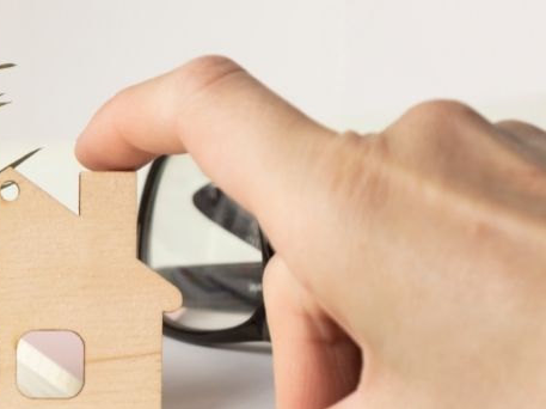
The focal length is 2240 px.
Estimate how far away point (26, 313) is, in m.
0.476
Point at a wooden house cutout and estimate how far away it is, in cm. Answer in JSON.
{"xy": [7, 306], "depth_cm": 47.6}
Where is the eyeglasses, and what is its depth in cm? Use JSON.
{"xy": [203, 255], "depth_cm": 69.4}
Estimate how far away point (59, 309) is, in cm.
47.5
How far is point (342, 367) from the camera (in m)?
0.466
